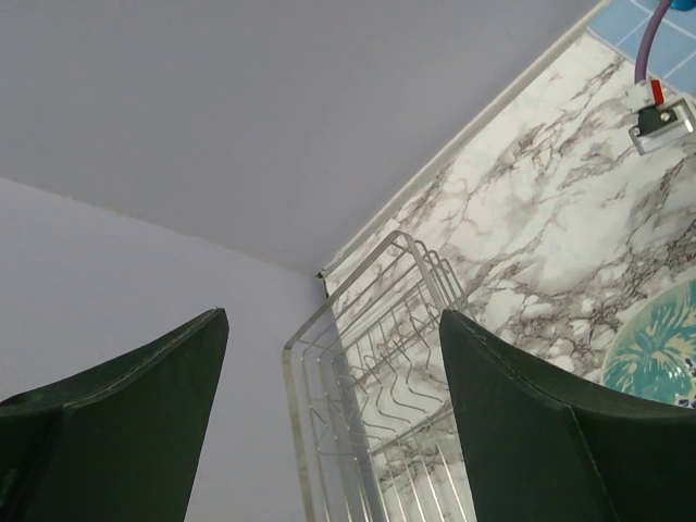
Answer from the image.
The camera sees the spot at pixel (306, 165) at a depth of 65 cm.
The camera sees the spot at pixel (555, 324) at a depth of 46 cm.
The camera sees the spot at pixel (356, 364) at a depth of 67 cm.
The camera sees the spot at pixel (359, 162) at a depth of 67 cm.
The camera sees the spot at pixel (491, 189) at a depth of 58 cm.
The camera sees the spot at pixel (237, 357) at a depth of 61 cm.
